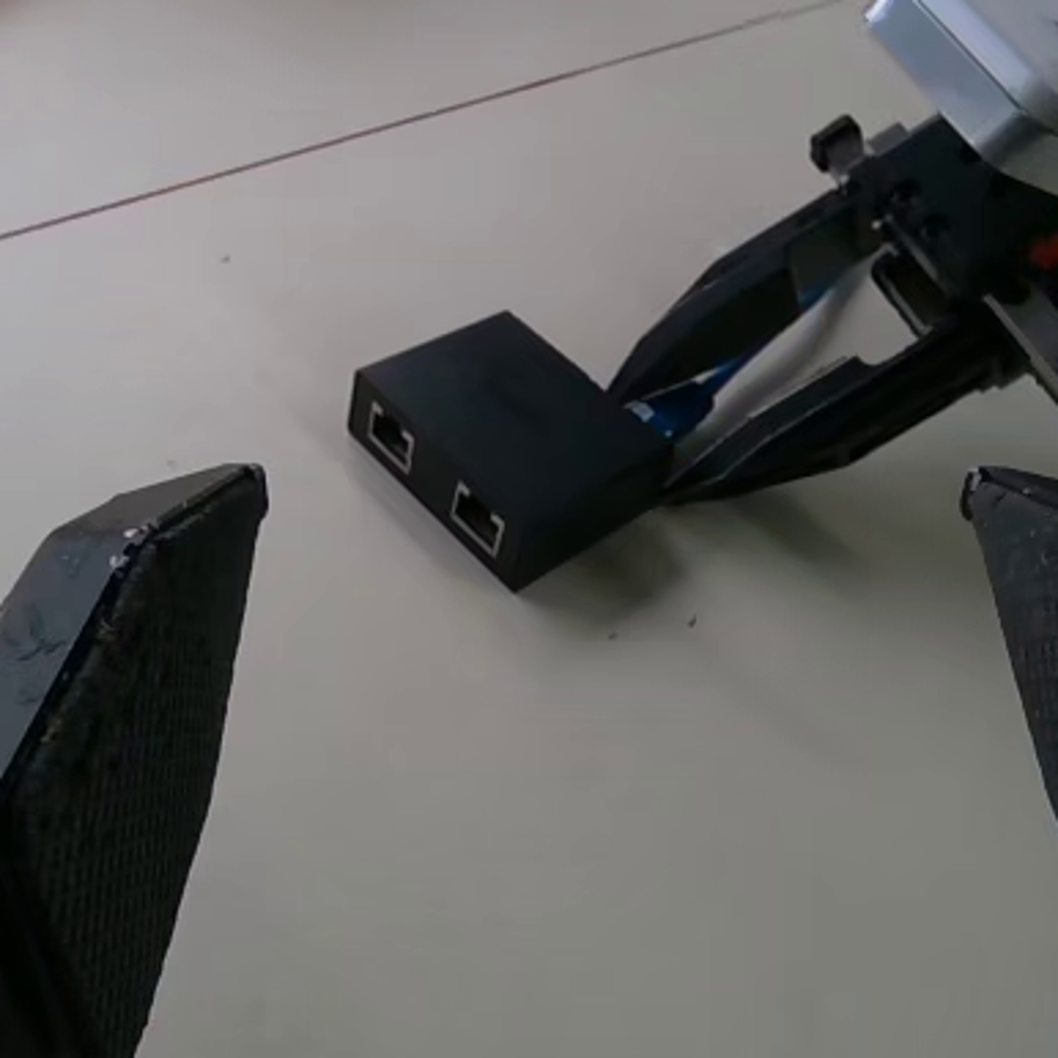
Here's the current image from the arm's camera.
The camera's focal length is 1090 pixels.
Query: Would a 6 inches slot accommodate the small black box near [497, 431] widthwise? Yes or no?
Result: yes
